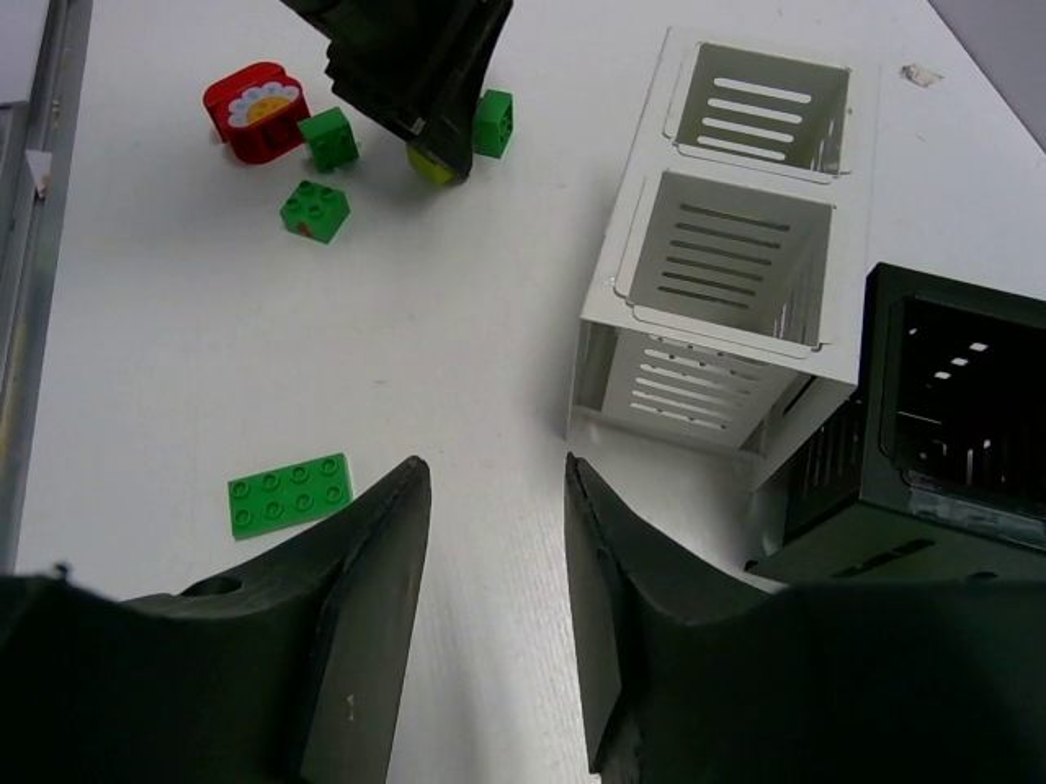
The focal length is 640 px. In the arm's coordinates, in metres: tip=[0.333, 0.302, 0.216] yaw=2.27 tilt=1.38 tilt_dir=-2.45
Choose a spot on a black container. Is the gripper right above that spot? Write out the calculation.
Black container: at (920, 482)
Where the gripper would land: (500, 618)
Offset right in the image: about 0.145 m
Offset up in the image: about 0.025 m
Image right, in the arm's axes = (cos(yaw), sin(yaw)) = (cos(2.27), sin(2.27)) = (-0.644, 0.765)
Image up, in the arm's axes = (-sin(yaw), cos(yaw)) = (-0.765, -0.644)
Move = offset right * image right + offset up * image up = 0.145 * (-0.644, 0.765) + 0.025 * (-0.765, -0.644) = (-0.113, 0.095) m
Goal = tip + move = (0.333, 0.302) + (-0.113, 0.095) = (0.220, 0.397) m
Distance to move = sqrt((-0.113)^2 + 0.095^2) = 0.148 m
Lined up (within 0.02 m)? 0.148 >= 0.02, so no
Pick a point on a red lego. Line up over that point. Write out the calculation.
Red lego: at (255, 106)
Where the gripper would land: (500, 618)
Offset right in the image: about -0.179 m
Offset up in the image: about 0.335 m
Image right, in the arm's axes = (cos(yaw), sin(yaw)) = (cos(2.27), sin(2.27)) = (-0.644, 0.765)
Image up, in the arm's axes = (-sin(yaw), cos(yaw)) = (-0.765, -0.644)
Move = offset right * image right + offset up * image up = -0.179 * (-0.644, 0.765) + 0.335 * (-0.765, -0.644) = (-0.141, -0.353) m
Goal = tip + move = (0.333, 0.302) + (-0.141, -0.353) = (0.192, -0.051) m
Distance to move = sqrt((-0.141)^2 + (-0.353)^2) = 0.380 m
Already lined up (within 0.02 m)? 0.380 >= 0.02, so no
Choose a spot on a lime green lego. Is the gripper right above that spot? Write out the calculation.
Lime green lego: at (285, 497)
Where the gripper would land: (500, 618)
Offset right in the image: about -0.118 m
Offset up in the image: about 0.060 m
Image right, in the arm's axes = (cos(yaw), sin(yaw)) = (cos(2.27), sin(2.27)) = (-0.644, 0.765)
Image up, in the arm's axes = (-sin(yaw), cos(yaw)) = (-0.765, -0.644)
Move = offset right * image right + offset up * image up = -0.118 * (-0.644, 0.765) + 0.060 * (-0.765, -0.644) = (0.030, -0.129) m
Goal = tip + move = (0.333, 0.302) + (0.030, -0.129) = (0.363, 0.173) m
Distance to move = sqrt(0.030^2 + (-0.129)^2) = 0.132 m
Lined up (within 0.02 m)? 0.132 >= 0.02, so no
